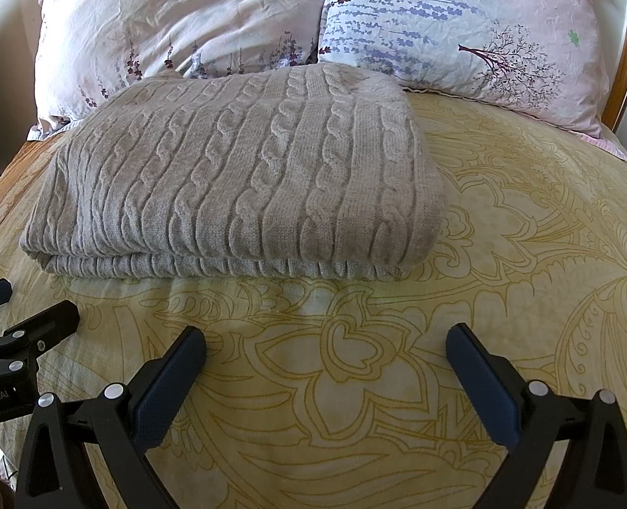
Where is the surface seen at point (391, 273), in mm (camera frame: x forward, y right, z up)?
(127, 35, -9)

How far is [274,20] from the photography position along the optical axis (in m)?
0.25

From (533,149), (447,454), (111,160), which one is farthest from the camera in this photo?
(533,149)

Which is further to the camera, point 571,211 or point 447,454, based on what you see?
point 571,211

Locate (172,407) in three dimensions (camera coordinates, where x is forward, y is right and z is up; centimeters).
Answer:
(7.6, -4.6, -5.0)

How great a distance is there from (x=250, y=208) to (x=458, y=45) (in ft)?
0.94

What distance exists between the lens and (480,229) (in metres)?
0.15

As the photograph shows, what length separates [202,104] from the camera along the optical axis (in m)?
0.15

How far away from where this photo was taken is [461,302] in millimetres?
120

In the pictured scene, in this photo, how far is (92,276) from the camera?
136 millimetres

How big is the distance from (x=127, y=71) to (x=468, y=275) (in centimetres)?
42.7

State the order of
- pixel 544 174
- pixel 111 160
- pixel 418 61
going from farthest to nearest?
pixel 418 61, pixel 544 174, pixel 111 160

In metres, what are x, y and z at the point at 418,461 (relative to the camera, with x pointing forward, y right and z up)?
(0.079, 0.037, -0.075)

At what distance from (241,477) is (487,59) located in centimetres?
38.3

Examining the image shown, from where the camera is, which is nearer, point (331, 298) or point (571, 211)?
point (331, 298)

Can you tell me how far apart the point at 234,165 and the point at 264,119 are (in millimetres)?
37

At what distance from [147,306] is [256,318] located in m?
0.06

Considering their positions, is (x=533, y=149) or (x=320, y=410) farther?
(x=533, y=149)

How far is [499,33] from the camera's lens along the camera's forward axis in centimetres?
19.3

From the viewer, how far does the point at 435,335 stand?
0.11 meters

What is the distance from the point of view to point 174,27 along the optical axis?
241 mm

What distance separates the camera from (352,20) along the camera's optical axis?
0.23m

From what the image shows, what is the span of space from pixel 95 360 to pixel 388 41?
352mm
